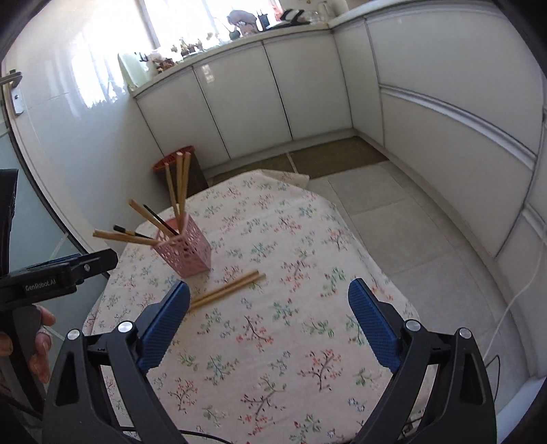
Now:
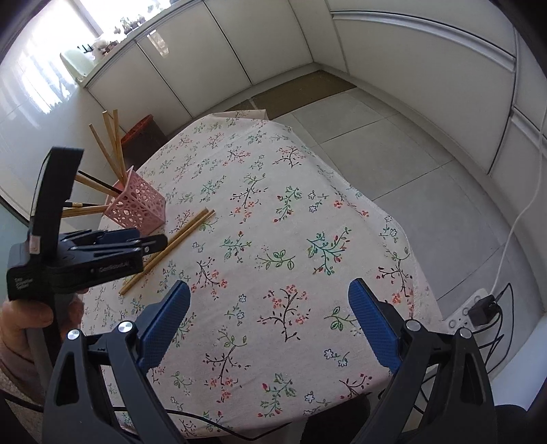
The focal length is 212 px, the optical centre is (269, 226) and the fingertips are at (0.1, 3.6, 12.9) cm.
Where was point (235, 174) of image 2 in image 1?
[286, 244]
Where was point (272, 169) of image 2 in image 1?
[321, 248]
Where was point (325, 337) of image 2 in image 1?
[351, 389]
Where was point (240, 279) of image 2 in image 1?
[286, 339]
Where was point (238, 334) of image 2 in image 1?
[279, 382]
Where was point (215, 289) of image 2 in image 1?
[261, 343]
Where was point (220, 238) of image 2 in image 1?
[269, 300]
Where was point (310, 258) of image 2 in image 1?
[347, 330]
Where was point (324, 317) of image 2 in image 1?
[352, 375]
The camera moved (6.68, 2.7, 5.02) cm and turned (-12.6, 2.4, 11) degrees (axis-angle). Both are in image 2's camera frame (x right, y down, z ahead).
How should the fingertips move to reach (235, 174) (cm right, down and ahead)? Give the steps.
In image 1: (286, 244)
Lens distortion: small
With the camera's turn undone = (286, 244) rotated by (12.6, -2.4, -11) degrees = (276, 195)
Shift in x = 276 - 235 = 41 px
Pixels from centre = 276 - 269 = 7 px
Depth = (focal length * move right - pixels from centre * move ahead) / shift = (212 * 6.68 - 7 * 5.02) / 41 = (1416.16 - 35.14) / 41 = 1381.02 / 41 = 33.7 cm
Right of the camera ≈ -5.6 cm
Down from the camera ≈ -8.4 cm
From the fingertips = (right, down, depth) - fingertips = (-5.6, -8.4, 33.7) - (0.1, 3.6, 12.9) = (-5.7, -12.0, 20.8) cm
If I closed now, would that point be between the fingertips? no
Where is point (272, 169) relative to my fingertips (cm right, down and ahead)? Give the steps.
In image 1: (321, 248)
Lens distortion: small
With the camera's turn undone = (321, 248) rotated by (12.6, -2.4, -11) degrees = (311, 192)
Shift in x = 311 - 272 = 39 px
Pixels from centre = 311 - 269 = 42 px
Depth = (focal length * move right - pixels from centre * move ahead) / shift = (212 * 6.68 - 42 * 5.02) / 39 = (1416.16 - 210.84) / 39 = 1205.32 / 39 = 30.9 cm
Right of the camera ≈ 0.4 cm
Down from the camera ≈ -8.5 cm
From the fingertips = (right, down, depth) - fingertips = (0.4, -8.5, 30.9) - (0.1, 3.6, 12.9) = (0.3, -12.1, 18.0) cm
If I closed now, would that point be between the fingertips? no
